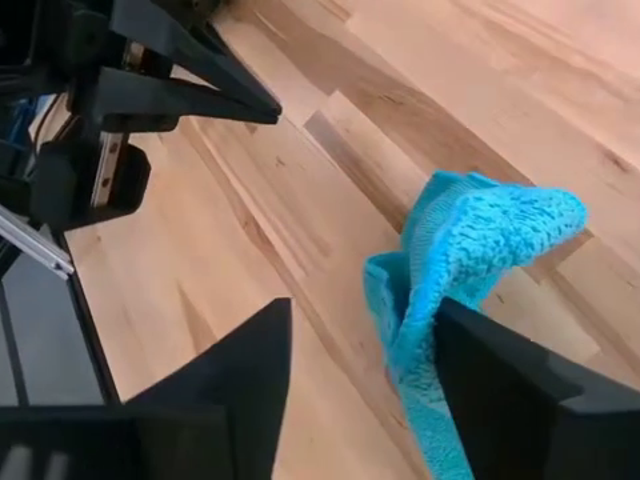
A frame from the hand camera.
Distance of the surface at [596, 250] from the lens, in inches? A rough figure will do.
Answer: 10 inches
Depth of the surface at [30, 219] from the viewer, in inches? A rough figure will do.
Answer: 22 inches
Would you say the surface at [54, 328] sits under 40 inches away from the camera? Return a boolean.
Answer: False
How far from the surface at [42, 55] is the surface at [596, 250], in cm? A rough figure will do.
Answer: 32 centimetres
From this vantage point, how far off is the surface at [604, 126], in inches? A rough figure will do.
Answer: 11 inches
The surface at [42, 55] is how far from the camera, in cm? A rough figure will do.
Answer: 21 centimetres
